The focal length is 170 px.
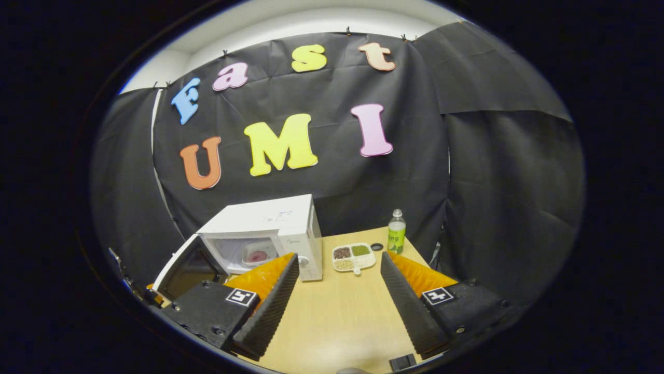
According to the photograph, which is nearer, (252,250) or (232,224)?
(232,224)

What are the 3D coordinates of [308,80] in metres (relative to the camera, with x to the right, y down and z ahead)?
(-0.134, -0.645, 0.669)

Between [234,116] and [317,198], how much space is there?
2.245ft

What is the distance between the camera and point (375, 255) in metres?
0.578

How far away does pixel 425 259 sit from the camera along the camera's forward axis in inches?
39.97

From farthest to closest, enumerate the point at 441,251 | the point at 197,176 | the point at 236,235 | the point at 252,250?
1. the point at 441,251
2. the point at 197,176
3. the point at 252,250
4. the point at 236,235

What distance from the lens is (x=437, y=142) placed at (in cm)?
76.0

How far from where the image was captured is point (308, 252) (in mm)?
428

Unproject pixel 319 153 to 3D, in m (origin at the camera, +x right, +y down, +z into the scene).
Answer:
(-0.073, -0.204, 0.785)

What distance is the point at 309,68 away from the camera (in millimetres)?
648

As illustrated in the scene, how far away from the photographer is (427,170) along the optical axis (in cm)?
80.4

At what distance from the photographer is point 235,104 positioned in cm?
66.0

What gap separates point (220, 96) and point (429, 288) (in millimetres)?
1097

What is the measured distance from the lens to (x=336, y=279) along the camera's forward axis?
482mm

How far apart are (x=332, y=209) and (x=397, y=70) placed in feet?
3.145

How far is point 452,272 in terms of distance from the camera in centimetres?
83.0

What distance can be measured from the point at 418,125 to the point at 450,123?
20.3 cm

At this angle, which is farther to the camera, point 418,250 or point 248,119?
point 418,250

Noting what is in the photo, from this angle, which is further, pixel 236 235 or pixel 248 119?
pixel 248 119

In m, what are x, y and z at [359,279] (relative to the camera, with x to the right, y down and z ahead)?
(0.080, 0.332, 0.472)

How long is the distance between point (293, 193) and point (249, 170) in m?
0.272

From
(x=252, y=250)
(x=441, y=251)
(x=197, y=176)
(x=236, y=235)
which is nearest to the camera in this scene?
(x=236, y=235)
